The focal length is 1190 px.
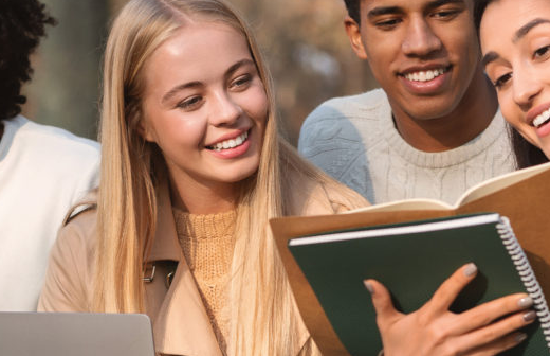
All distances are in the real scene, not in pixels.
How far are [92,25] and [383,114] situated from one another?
3494 millimetres

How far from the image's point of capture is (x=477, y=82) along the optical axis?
3772 mm

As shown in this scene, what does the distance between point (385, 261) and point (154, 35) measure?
1263 mm

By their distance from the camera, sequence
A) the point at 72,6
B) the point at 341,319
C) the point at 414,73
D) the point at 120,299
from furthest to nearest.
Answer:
the point at 72,6 > the point at 414,73 > the point at 120,299 > the point at 341,319

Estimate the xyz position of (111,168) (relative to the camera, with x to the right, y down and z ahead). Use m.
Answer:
(-0.43, -0.02, 3.09)

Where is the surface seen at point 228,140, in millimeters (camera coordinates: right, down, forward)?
(-115, -94, 2980)

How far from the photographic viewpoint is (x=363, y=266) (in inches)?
80.7

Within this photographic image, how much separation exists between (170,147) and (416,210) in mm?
1184

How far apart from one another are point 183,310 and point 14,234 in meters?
0.98

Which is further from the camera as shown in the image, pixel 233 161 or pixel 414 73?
pixel 414 73

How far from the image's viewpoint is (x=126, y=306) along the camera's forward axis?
2.95 metres

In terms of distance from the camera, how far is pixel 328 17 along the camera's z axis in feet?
94.8

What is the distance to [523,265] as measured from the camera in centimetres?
194

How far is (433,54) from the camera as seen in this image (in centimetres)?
367

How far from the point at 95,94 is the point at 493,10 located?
459cm

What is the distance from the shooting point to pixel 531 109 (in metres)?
2.47

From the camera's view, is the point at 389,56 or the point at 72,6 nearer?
the point at 389,56

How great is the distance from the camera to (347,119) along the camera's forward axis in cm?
398

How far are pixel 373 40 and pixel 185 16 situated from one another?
3.05 ft

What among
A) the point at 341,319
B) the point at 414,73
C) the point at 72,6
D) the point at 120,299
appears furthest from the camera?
the point at 72,6

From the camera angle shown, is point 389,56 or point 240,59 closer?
point 240,59

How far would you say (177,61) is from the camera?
9.93 ft

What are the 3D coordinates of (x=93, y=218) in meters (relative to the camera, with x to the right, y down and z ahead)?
(-0.49, 0.11, 3.17)
